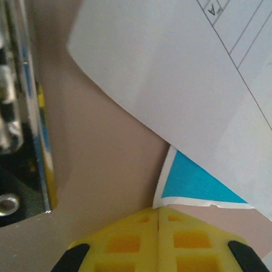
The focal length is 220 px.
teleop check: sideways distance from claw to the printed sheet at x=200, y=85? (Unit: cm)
right by 1.6
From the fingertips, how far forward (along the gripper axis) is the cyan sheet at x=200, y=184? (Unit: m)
0.016
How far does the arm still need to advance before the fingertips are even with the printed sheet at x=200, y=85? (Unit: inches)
0.7
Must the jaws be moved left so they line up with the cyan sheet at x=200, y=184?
no
